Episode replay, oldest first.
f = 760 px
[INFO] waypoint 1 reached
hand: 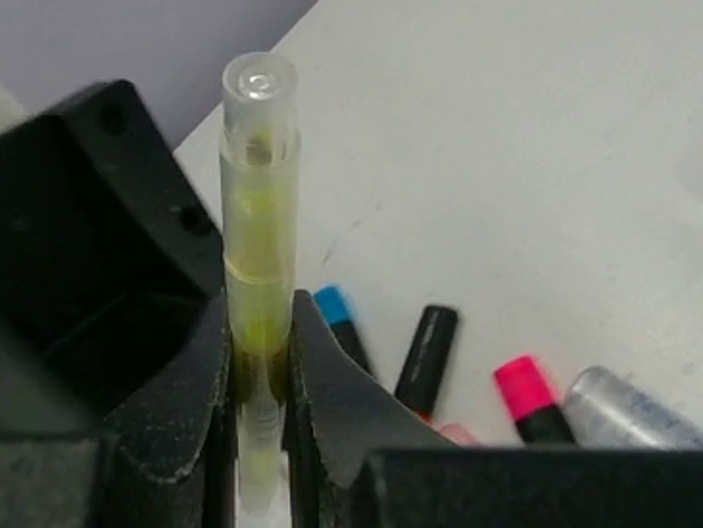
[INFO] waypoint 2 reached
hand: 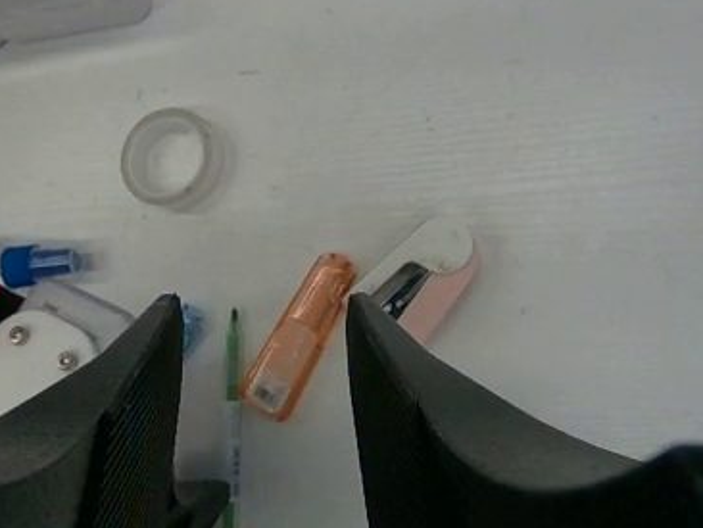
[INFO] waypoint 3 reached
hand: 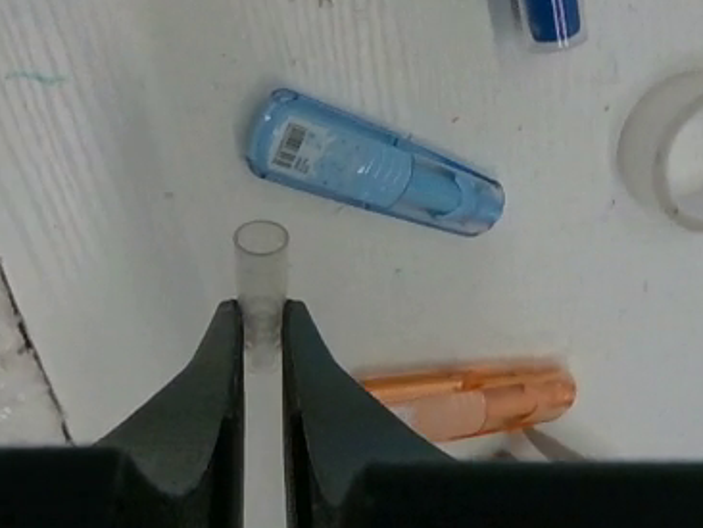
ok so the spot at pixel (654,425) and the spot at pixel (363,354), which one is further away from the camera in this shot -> the spot at pixel (654,425)
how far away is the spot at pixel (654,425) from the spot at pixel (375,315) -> roughly 133 millimeters
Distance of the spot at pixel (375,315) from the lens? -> roughly 263 millimeters
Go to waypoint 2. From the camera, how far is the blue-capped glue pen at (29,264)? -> roughly 378 millimeters
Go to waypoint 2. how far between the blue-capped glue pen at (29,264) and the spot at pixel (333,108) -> roughly 176 millimeters
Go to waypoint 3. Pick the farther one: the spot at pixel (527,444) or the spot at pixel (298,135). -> the spot at pixel (527,444)
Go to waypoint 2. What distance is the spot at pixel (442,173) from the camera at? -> roughly 367 millimeters
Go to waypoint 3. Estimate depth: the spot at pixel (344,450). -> roughly 78 millimeters
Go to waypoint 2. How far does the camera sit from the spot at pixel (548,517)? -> roughly 48 millimeters
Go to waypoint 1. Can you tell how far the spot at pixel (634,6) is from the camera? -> roughly 538 millimeters
